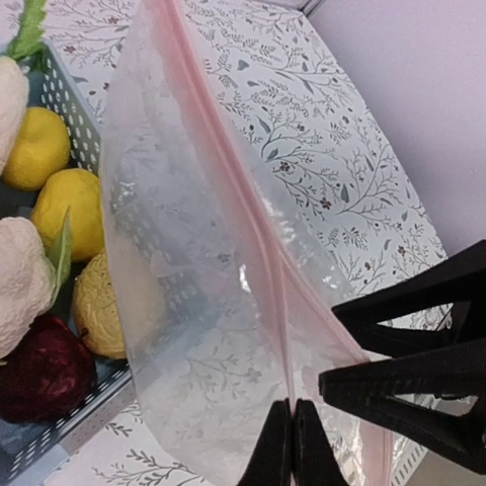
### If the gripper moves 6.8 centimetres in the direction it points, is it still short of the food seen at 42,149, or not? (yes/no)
yes

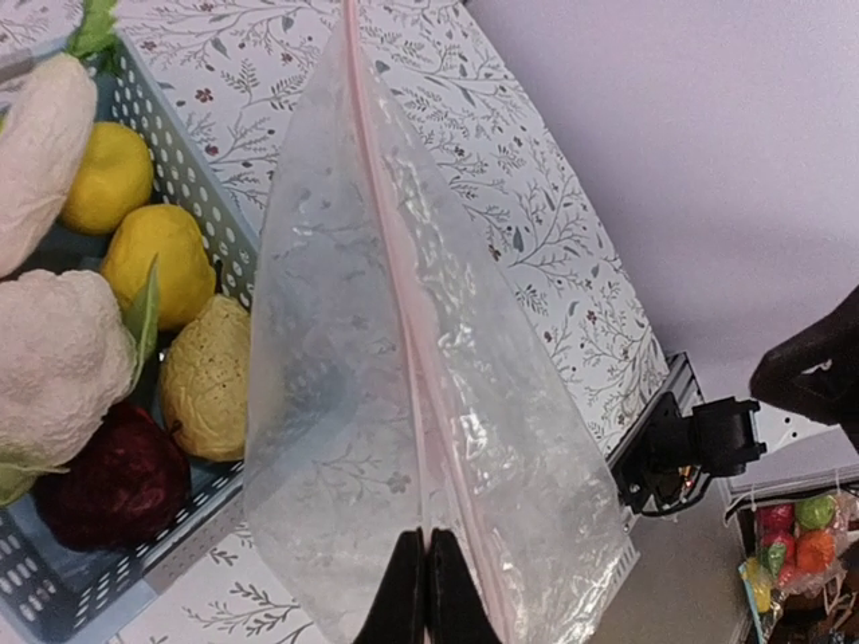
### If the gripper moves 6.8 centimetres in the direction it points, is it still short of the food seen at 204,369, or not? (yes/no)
yes

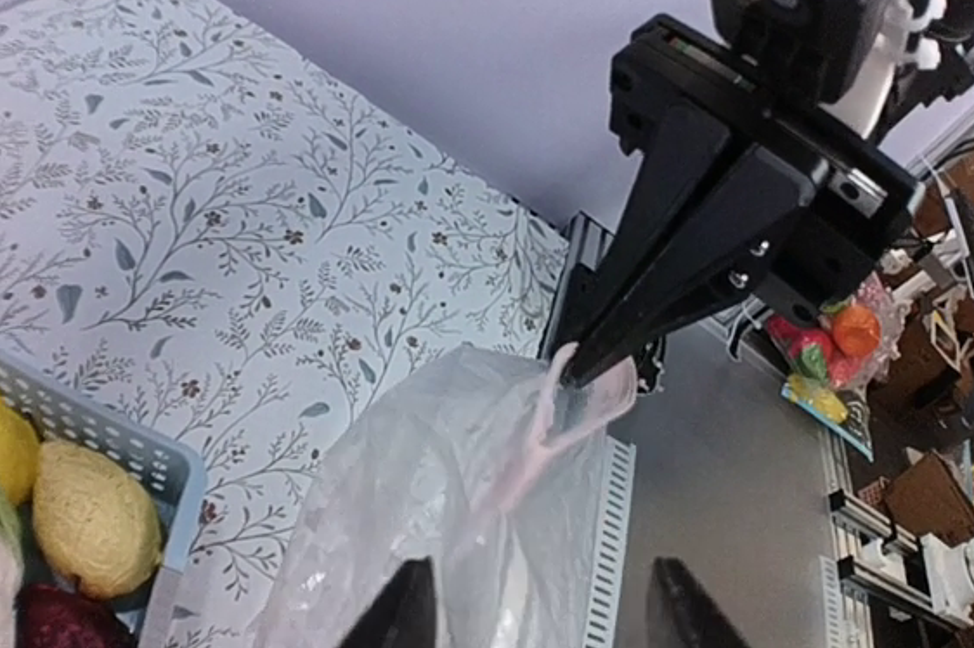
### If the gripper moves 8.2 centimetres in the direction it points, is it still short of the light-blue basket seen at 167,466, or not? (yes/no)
yes

